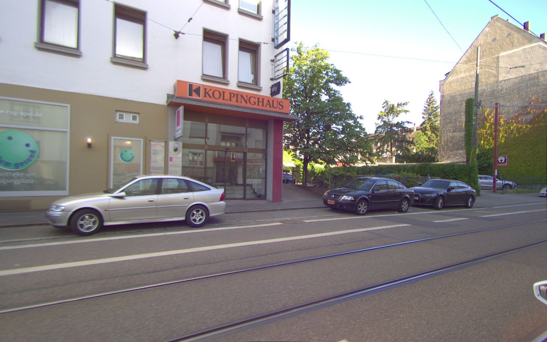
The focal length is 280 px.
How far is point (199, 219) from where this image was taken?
26.6ft

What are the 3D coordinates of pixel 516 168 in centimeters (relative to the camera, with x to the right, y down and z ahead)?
(3213, -53, 3742)

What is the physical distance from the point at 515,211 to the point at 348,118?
374 inches

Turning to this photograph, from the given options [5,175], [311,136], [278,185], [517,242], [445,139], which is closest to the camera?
[517,242]

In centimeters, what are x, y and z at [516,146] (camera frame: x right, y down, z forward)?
(3226, -341, 3751)

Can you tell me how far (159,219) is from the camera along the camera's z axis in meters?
7.45

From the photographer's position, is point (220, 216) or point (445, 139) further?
point (445, 139)

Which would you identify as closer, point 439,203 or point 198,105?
point 198,105

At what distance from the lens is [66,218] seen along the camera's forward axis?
6517 millimetres

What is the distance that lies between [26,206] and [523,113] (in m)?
50.2

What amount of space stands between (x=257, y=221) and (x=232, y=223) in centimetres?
83

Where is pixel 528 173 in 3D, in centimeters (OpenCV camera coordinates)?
(3283, 9, 3637)

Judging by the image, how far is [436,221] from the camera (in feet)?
31.0

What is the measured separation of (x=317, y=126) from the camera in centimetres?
2035

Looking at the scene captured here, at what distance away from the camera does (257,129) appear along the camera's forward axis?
1505 cm

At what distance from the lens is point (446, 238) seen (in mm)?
6881

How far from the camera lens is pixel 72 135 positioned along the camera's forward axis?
9.62m

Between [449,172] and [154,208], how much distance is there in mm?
24003

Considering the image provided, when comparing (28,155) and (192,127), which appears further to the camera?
(192,127)

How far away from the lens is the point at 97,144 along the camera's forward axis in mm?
9993

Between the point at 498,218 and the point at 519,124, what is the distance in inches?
1455

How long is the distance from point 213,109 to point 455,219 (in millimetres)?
10164

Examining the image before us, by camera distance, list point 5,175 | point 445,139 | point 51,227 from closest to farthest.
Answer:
point 51,227, point 5,175, point 445,139
